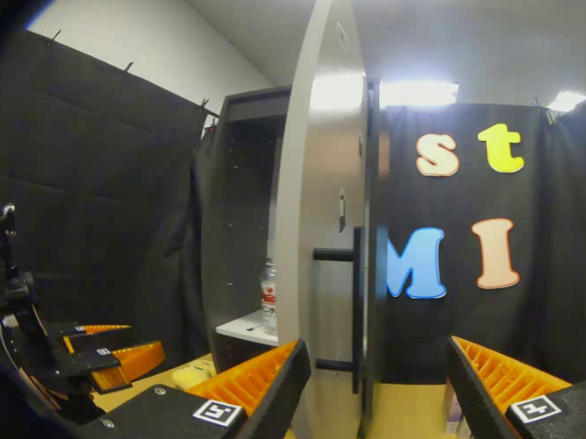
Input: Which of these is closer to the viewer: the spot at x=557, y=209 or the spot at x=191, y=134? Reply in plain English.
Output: The spot at x=557, y=209 is closer to the camera.
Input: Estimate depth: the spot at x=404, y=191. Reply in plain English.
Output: It's 99.9 centimetres away.
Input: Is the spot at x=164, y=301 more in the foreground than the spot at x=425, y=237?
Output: Nope.
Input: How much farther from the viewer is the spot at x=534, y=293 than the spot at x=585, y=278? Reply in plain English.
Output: 19.6 centimetres farther.
